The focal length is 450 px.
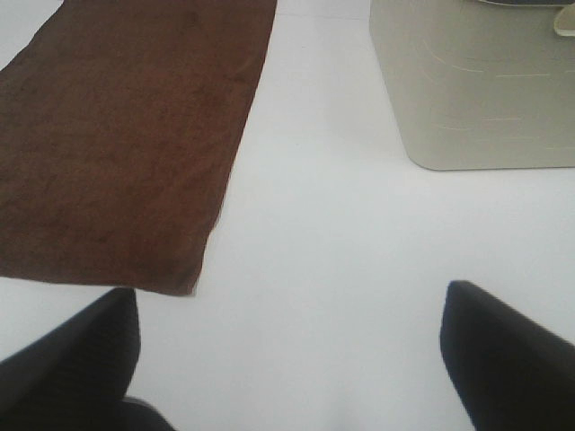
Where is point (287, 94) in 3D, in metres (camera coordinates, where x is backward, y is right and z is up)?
(-0.544, 0.000, 0.128)

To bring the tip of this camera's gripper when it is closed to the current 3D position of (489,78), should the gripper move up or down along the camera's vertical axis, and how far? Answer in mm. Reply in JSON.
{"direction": "up", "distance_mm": 128}

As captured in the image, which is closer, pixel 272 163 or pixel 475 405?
pixel 475 405

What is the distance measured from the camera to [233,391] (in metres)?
0.334

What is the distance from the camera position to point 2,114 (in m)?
0.509

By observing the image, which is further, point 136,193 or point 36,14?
point 36,14

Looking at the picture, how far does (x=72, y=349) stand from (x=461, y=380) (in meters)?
0.088

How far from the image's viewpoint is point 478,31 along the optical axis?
1.071ft

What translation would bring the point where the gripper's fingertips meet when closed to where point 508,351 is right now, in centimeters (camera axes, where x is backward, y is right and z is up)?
(3.1, 4.3, 0.1)

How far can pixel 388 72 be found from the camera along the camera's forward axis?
0.531 m

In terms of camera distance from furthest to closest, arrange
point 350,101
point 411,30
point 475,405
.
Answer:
point 350,101, point 411,30, point 475,405

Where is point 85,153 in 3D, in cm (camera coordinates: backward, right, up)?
(-47.5, -21.2, 4.8)

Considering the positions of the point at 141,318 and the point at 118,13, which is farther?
the point at 118,13

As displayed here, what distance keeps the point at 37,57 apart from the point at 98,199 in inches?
10.22

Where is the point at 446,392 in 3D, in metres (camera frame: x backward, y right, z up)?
(-0.334, 0.117, -0.142)

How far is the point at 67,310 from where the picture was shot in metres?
0.372

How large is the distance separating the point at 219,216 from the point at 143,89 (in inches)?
8.41

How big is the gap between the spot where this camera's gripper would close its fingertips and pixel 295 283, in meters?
0.271

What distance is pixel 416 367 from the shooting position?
1.133 feet

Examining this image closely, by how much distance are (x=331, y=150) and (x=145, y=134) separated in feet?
0.667

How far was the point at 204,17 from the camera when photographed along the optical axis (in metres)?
0.641

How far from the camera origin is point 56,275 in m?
0.391

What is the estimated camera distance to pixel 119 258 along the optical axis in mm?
401

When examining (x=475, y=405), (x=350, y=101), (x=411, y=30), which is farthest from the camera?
(x=350, y=101)

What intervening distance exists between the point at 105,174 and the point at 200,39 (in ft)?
0.826

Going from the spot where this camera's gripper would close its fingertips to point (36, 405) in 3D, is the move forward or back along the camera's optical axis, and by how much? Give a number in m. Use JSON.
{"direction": "back", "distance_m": 0.047}

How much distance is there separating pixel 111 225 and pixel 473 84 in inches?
13.41
